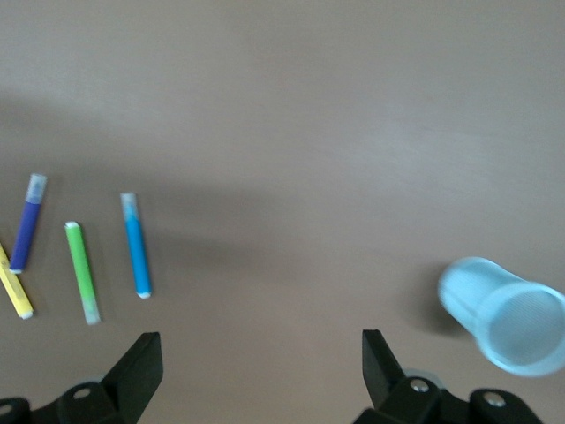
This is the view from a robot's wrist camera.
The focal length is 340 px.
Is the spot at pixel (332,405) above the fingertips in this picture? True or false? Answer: False.
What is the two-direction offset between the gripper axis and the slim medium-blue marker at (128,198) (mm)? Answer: The alignment correction needed for the slim medium-blue marker at (128,198) in the tool frame is 178 millimeters to the left and 48 millimeters up.
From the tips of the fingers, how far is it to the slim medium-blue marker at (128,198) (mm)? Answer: The distance from the fingertips to the slim medium-blue marker at (128,198) is 321 millimeters.
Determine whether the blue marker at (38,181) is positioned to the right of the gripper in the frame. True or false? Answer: False
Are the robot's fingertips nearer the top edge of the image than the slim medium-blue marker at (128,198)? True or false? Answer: False.
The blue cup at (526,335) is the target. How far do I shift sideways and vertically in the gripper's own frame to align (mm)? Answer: The in-plane displacement from the gripper axis to the blue cup at (526,335) amounts to 263 millimeters to the right and 87 millimeters down.
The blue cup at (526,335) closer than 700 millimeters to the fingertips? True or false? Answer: True
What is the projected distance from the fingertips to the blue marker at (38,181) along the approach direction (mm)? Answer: Looking down the gripper's axis, the fingertips are behind the blue marker at (38,181) by 269 millimeters.
